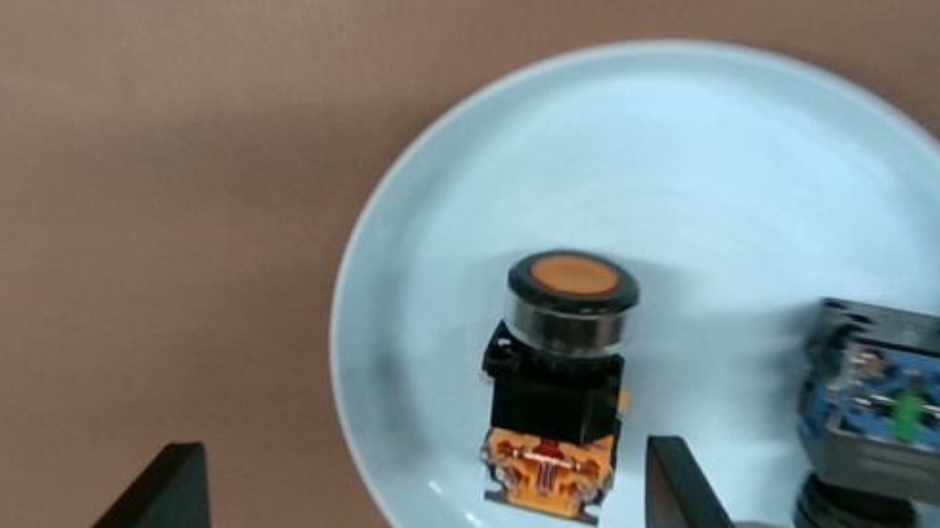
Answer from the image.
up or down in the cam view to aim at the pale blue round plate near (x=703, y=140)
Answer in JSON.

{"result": "up"}

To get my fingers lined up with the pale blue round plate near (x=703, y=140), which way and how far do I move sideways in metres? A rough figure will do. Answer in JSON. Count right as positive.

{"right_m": 0.07}

